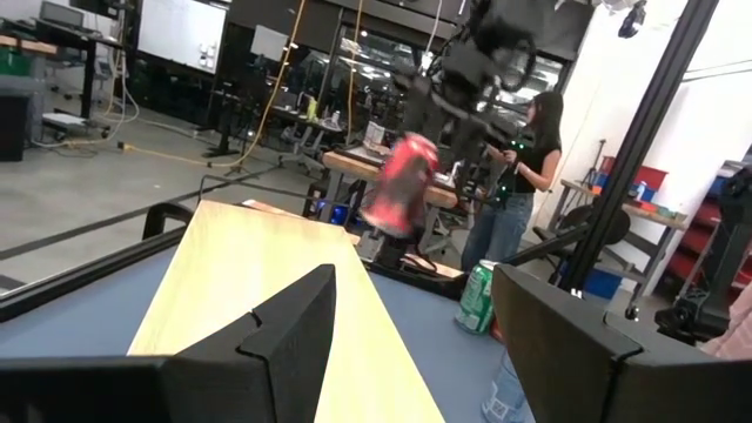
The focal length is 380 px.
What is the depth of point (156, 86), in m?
3.92
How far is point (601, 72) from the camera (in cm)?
433.1
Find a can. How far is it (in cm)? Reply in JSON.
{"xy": [474, 316], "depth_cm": 68.8}
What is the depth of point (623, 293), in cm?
378.7
